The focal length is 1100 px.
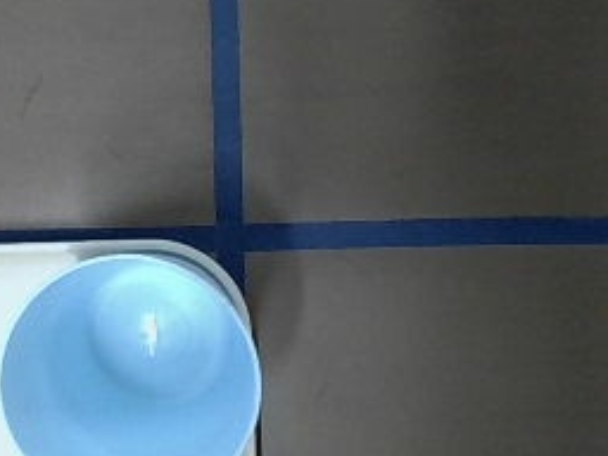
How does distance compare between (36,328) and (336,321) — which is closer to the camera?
(36,328)

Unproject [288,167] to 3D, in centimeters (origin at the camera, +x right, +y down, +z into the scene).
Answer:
(-0.5, -1.9, 34.9)

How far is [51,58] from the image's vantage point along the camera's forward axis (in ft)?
1.14

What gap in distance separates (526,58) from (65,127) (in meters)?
0.15

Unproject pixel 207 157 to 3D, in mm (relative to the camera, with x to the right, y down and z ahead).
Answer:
(-31, -22, 349)

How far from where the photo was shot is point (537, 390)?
0.35 m

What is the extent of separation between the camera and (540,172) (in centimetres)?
35.0

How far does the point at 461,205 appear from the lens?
0.35 meters

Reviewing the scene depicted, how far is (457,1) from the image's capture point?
34.5cm

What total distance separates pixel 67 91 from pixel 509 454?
0.18 metres

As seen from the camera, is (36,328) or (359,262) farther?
(359,262)

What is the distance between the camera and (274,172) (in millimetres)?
349

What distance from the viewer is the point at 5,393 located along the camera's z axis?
306mm

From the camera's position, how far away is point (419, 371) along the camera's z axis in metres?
0.35

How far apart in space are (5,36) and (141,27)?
43 mm

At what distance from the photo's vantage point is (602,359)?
35.5 cm

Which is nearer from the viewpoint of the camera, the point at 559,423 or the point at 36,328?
the point at 36,328

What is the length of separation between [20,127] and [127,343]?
0.08m

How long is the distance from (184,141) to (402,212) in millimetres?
73

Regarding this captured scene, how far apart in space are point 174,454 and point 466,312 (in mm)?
103

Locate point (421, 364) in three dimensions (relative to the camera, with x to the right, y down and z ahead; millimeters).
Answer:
(38, 44, 354)
